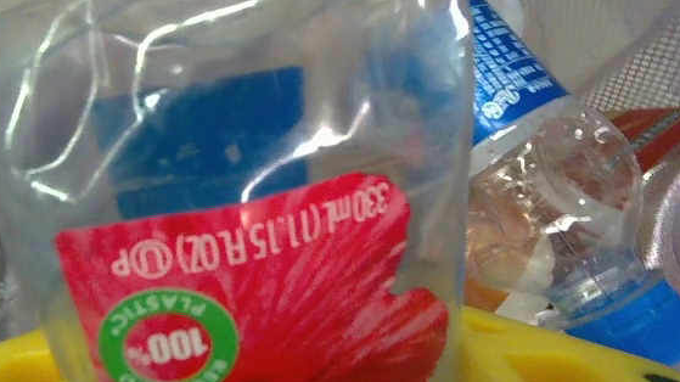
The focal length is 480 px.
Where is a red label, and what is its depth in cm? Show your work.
Pixel: (257, 218)
Endpoints: (92, 362), (431, 293)
Apparent span = √((431 - 92)² + (362 - 293)²) = 346 px
True span ≈ 4.2 cm
Depth = focal length × true span / apparent span = 480 × 4.2 / 346 = 5.8 cm
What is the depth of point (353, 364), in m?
0.06
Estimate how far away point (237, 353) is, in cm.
5.6
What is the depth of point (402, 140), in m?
0.06
